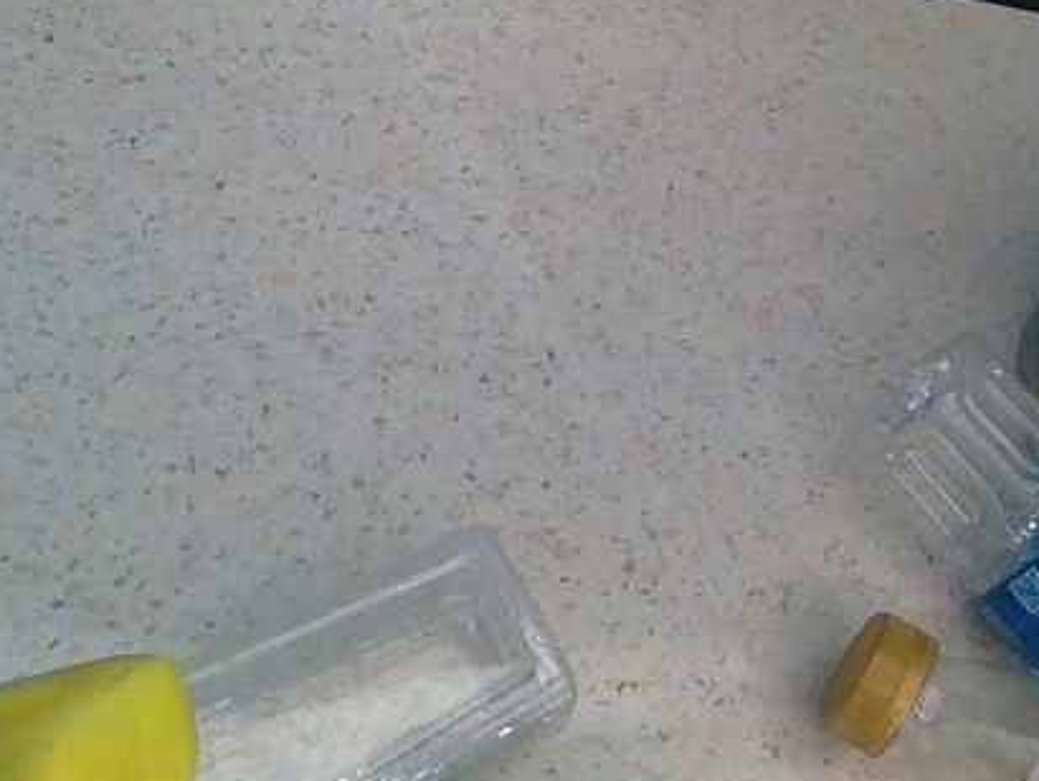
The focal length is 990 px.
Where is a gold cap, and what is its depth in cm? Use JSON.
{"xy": [883, 670], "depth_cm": 28.3}
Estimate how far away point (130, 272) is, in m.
0.34
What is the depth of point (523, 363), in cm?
35.8
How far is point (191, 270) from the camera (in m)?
0.34
